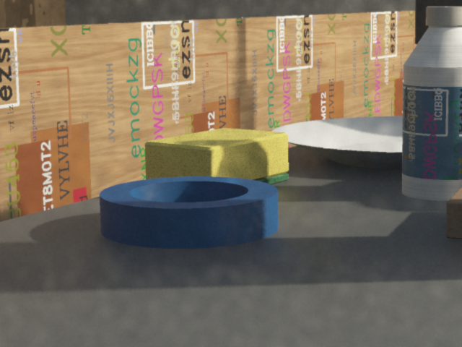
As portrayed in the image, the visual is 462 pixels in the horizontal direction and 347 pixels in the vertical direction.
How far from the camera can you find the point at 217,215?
2.026 feet

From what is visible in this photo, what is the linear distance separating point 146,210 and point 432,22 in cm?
26.8

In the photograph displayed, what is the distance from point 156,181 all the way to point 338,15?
1.222 metres

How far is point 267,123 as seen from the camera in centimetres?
168.7

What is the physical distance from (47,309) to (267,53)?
120.8 centimetres

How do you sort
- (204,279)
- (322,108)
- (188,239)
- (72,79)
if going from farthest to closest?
(322,108), (72,79), (188,239), (204,279)

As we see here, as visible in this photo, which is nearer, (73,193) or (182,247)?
(182,247)

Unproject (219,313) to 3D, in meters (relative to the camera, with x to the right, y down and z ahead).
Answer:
(-0.005, 0.065, 0.489)

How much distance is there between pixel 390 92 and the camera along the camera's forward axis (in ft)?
6.843

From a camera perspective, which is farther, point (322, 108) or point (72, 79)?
point (322, 108)

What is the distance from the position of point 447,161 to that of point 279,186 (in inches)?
5.46

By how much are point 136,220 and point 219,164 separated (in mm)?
156

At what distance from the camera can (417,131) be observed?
753 millimetres

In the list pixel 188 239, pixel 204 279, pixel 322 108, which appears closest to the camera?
pixel 204 279

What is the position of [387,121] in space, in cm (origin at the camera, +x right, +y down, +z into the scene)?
(15.9, -5.3, 107.4)

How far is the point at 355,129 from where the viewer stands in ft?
3.452

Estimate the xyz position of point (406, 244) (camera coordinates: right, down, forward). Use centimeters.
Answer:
(10.3, 4.2, 61.9)

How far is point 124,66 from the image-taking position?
1.366 m

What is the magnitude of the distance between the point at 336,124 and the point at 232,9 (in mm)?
3270

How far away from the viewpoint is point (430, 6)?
4.861 ft

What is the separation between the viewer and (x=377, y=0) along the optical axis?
398.4cm

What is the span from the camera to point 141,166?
1.413 meters
